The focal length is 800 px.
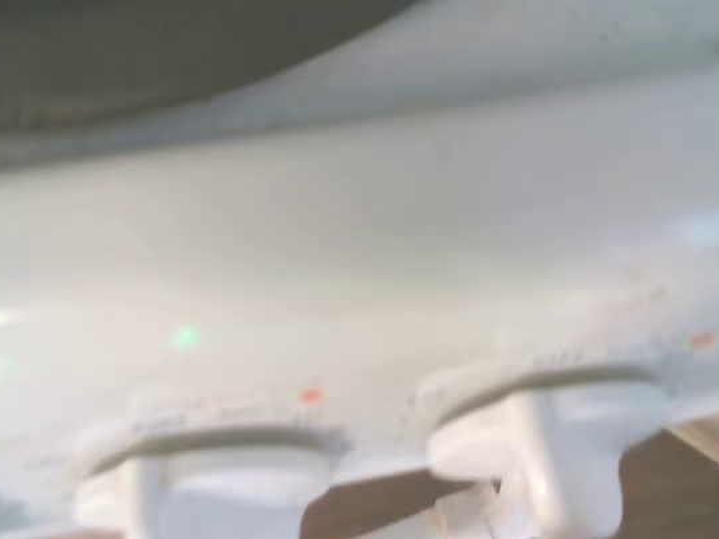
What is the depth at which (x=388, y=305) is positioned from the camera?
0.11 metres

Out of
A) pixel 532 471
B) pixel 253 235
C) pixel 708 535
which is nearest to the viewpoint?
pixel 253 235

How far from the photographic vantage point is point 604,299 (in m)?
0.12

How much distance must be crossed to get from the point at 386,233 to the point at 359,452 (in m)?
0.08

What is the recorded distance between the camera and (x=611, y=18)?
4.48 inches

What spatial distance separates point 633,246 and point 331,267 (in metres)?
0.04

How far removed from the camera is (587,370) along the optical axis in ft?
0.47

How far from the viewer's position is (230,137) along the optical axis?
0.11 metres

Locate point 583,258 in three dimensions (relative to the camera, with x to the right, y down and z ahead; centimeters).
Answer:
(3.1, -0.2, 11.0)

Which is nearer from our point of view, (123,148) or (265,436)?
(123,148)

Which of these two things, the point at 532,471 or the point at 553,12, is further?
the point at 532,471

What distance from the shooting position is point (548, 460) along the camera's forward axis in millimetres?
141

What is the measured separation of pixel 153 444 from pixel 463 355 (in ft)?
0.19

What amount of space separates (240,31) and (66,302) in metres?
0.04

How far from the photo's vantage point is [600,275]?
0.368 feet

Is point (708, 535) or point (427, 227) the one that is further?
point (708, 535)

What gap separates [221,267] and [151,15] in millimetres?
34

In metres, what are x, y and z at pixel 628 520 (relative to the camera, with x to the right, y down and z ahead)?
(0.347, 0.323, 1.035)

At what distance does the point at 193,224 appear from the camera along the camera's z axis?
10.5cm

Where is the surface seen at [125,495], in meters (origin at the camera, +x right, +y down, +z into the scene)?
(-0.040, 0.039, 0.142)

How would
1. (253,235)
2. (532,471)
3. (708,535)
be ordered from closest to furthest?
(253,235) < (532,471) < (708,535)

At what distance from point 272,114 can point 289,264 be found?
0.070 feet

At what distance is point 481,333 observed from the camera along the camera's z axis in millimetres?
123
